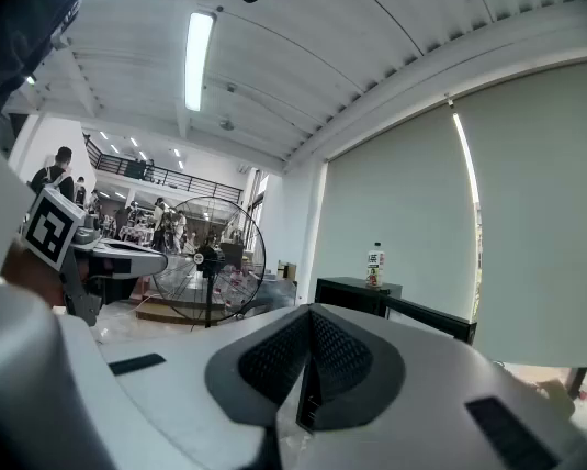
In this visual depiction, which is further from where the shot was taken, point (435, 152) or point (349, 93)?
point (349, 93)

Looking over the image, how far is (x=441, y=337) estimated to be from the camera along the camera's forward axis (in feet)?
0.181

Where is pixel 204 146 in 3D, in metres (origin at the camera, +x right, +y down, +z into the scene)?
(-1.715, -1.633, 2.724)

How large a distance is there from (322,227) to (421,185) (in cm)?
145.1

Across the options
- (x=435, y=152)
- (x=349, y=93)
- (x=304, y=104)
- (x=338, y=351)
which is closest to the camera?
(x=338, y=351)

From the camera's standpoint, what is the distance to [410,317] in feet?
1.371

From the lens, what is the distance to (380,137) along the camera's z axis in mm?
1568

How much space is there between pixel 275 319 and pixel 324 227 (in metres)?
2.266

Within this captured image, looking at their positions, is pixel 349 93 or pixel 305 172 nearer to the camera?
pixel 349 93

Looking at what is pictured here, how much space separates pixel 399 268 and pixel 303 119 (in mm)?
2351

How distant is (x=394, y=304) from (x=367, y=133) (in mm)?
1947

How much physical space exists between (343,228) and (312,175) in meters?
1.072

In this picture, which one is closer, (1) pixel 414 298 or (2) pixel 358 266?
(1) pixel 414 298

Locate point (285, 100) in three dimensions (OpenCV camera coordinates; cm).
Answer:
(-14.6, -178.3, 181.7)

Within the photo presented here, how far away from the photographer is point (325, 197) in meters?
2.414

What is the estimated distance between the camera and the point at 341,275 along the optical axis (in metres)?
1.821

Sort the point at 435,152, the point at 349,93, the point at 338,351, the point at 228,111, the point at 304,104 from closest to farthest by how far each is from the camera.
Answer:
the point at 338,351 → the point at 435,152 → the point at 349,93 → the point at 304,104 → the point at 228,111

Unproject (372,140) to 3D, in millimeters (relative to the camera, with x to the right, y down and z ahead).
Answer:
(943, -1160, 1679)

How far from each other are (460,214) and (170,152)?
5.535m

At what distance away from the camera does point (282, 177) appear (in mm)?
3658

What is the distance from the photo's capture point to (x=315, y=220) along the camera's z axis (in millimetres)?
2407

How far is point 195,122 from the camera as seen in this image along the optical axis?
2.427 m

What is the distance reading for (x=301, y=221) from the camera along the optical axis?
8.222 feet
